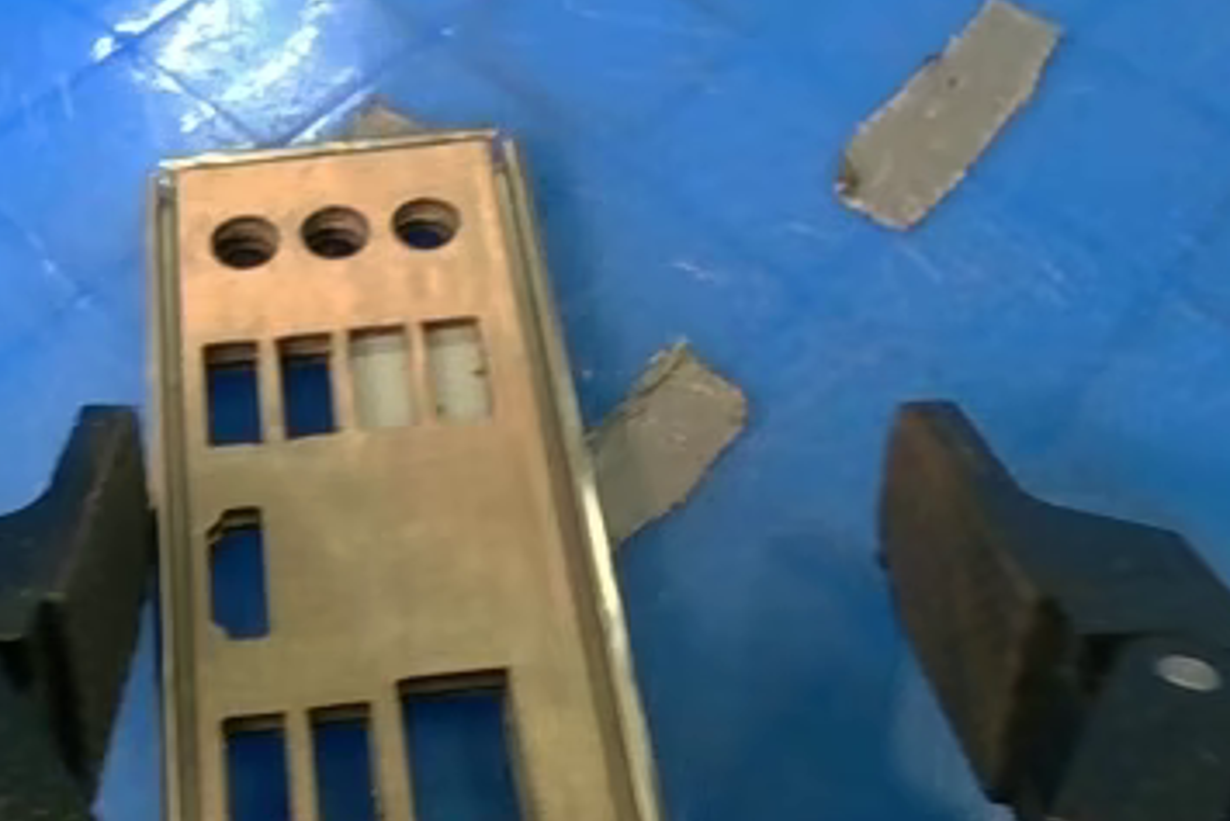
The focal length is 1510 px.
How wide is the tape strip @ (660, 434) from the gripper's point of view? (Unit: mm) about 12 millimetres
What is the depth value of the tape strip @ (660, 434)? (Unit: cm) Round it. about 17 centimetres
